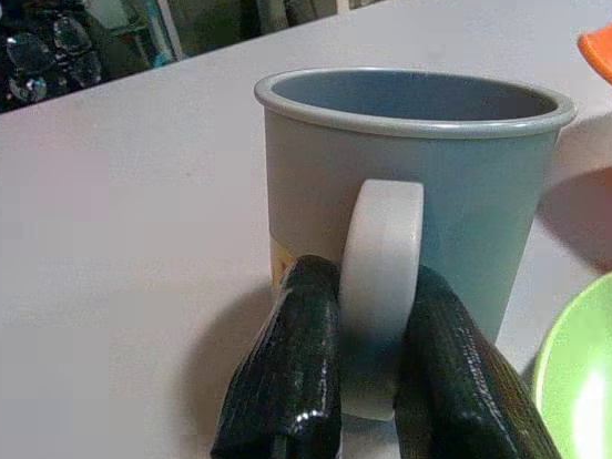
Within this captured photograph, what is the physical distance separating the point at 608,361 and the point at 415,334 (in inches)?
3.61

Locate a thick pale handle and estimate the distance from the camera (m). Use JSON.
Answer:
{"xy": [379, 289], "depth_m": 0.071}

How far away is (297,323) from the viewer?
0.068 m

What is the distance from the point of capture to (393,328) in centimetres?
7.1

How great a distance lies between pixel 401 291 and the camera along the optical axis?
0.071 metres

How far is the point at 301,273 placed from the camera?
8.6cm

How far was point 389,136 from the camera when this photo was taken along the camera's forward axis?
0.297 feet

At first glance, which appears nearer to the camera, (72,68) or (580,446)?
(580,446)

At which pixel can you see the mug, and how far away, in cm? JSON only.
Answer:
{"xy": [410, 185], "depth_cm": 8.9}

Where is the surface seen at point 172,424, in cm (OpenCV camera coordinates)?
(-4.1, 6.0, 13.8)

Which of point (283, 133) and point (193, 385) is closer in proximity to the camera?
point (283, 133)

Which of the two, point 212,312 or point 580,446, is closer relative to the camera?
point 580,446

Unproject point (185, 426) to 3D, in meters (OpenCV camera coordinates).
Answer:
(-0.037, 0.060, 0.137)

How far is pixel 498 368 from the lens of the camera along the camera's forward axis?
0.062 metres

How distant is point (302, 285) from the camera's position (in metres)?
0.079

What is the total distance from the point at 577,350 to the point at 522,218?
0.147ft

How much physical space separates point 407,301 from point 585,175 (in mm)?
185

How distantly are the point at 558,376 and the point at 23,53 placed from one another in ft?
2.363

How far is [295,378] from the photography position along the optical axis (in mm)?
61
